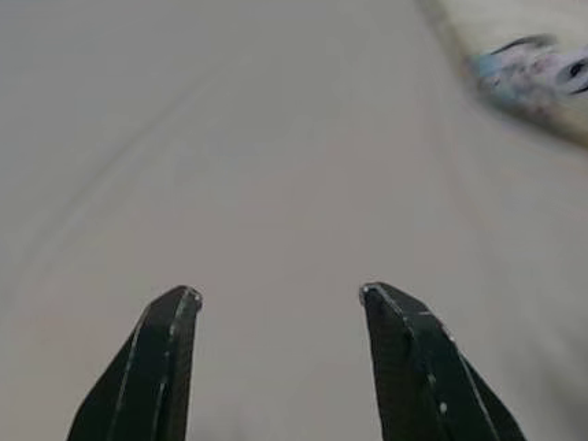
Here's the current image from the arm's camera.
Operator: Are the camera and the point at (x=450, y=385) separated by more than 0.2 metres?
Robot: no
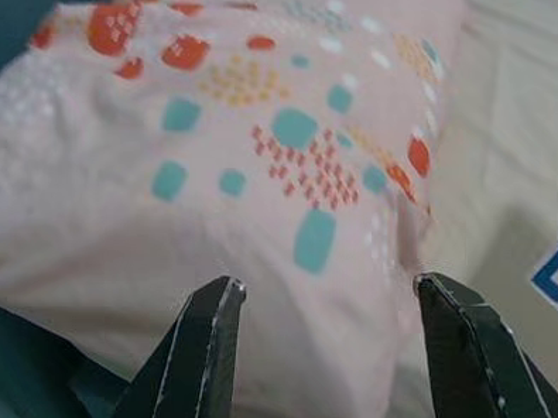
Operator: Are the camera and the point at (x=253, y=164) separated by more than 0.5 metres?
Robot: no
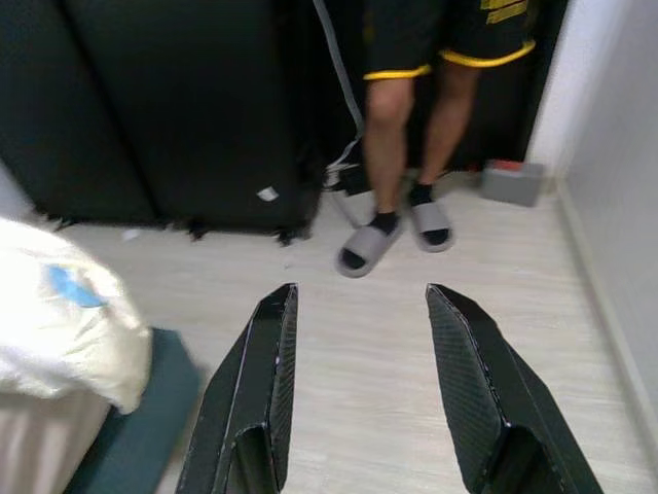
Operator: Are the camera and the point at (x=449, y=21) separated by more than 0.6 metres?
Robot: yes
